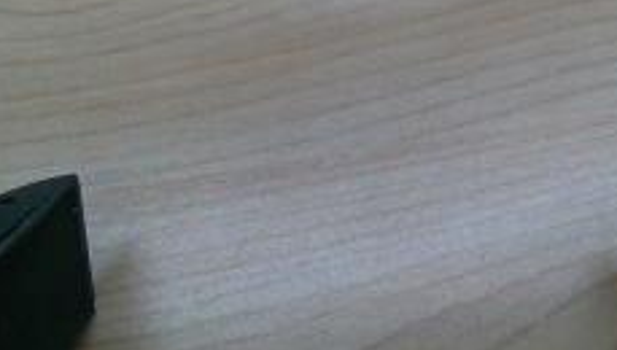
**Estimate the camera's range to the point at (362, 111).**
0.111 m

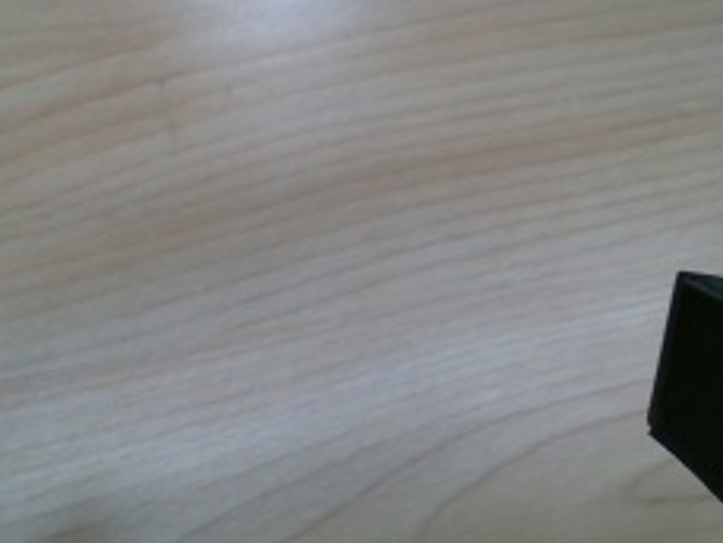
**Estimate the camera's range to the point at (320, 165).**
0.157 m

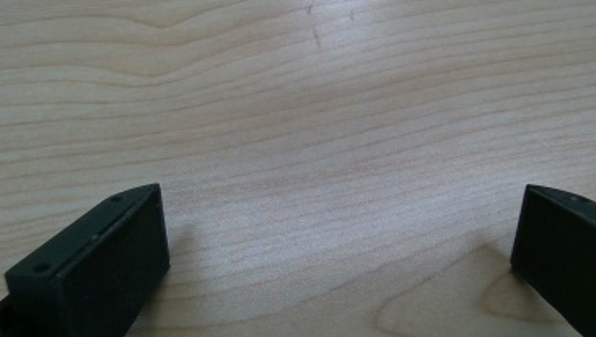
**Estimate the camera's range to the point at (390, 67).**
0.126 m

